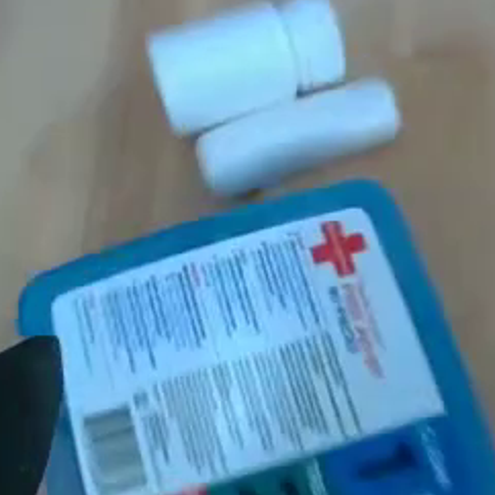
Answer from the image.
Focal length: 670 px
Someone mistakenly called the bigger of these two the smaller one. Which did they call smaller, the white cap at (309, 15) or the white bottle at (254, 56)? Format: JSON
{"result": "the white bottle"}
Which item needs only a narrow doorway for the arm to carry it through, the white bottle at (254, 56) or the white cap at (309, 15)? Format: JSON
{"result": "the white cap"}
